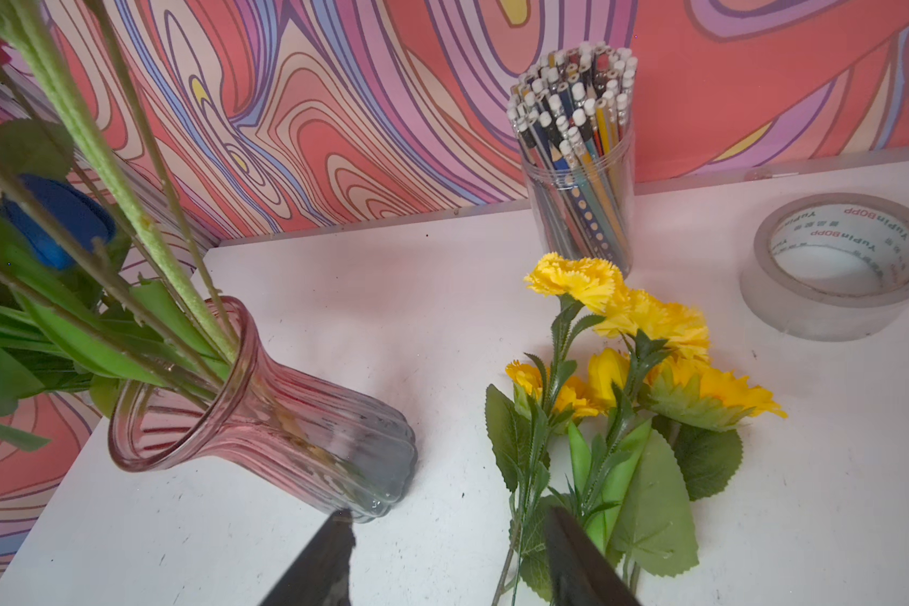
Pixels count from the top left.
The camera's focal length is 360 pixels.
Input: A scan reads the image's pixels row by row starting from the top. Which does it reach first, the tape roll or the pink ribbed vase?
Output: The tape roll
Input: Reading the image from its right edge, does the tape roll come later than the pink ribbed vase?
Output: No
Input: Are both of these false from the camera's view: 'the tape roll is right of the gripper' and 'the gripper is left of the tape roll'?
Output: No
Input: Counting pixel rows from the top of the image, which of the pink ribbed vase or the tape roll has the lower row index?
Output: The tape roll
